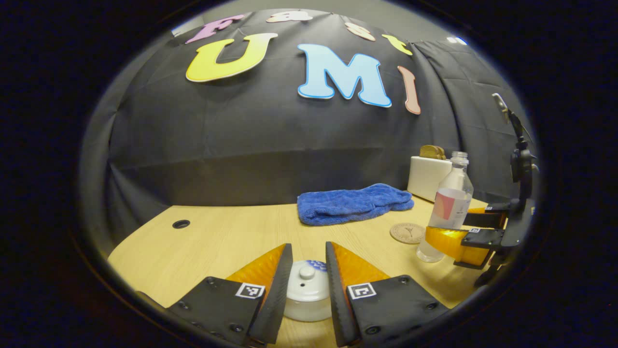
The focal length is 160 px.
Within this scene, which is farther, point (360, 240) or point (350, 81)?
point (350, 81)

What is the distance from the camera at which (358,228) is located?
1.115ft

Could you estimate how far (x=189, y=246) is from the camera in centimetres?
22.0

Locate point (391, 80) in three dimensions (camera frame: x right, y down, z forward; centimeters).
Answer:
(37.7, -51.6, 49.7)

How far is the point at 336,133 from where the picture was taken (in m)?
0.490

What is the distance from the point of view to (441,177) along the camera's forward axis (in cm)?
39.4

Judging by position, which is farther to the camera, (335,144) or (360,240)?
(335,144)

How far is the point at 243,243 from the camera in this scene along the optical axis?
0.895 feet

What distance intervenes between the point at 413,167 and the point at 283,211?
555mm

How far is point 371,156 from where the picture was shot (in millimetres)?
542

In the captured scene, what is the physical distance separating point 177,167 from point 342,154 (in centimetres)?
57.9

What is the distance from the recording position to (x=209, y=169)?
41.7 centimetres

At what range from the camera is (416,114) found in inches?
22.33

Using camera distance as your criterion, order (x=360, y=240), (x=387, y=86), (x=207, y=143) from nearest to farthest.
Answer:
(x=360, y=240) → (x=207, y=143) → (x=387, y=86)

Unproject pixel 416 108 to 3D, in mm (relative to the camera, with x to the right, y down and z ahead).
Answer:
(538, -403, 561)

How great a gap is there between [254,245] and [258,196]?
238 millimetres

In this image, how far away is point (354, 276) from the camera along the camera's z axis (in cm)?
8.0

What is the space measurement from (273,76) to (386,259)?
63.2 centimetres

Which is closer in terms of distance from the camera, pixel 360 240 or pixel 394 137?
pixel 360 240

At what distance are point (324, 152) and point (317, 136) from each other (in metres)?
0.062

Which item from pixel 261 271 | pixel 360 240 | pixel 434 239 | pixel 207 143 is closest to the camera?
pixel 261 271

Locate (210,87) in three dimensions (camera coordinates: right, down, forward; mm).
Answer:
(-333, -348, 350)

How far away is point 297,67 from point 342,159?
0.415 meters
